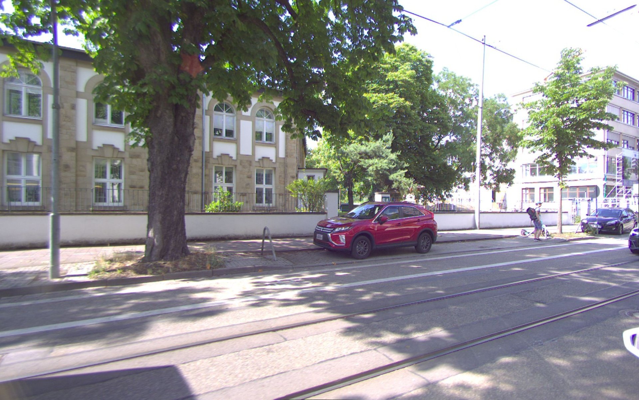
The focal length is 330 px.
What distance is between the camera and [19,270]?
6.81 metres

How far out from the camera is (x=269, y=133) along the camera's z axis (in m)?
23.0

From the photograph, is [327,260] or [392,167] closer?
[327,260]

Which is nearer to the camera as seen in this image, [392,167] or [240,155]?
[240,155]

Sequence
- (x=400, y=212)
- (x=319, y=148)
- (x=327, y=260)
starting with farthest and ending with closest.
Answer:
1. (x=319, y=148)
2. (x=400, y=212)
3. (x=327, y=260)

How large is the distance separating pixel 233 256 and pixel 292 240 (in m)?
3.61

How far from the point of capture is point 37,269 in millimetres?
6924

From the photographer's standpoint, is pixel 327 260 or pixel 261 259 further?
pixel 327 260

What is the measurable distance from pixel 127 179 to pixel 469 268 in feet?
51.6

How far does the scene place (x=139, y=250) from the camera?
9.09 metres

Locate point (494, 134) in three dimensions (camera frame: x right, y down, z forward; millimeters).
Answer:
(16350, -6171, 31098)

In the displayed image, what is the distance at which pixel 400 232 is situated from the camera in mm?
10504

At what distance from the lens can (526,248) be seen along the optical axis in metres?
11.5

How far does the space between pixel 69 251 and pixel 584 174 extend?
6259cm

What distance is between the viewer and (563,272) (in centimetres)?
716

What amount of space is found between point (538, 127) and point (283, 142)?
565 inches

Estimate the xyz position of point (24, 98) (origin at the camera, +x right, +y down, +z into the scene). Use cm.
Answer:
(-1320, -444, 1453)

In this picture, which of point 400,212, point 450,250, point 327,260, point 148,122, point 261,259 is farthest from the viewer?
point 450,250

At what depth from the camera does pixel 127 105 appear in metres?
6.95

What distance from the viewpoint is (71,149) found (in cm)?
1492

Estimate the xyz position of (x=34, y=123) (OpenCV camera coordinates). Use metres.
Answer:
(-12.62, -3.33, 14.39)

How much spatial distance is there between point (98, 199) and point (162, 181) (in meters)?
11.0

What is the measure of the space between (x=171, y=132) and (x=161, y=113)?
46 cm
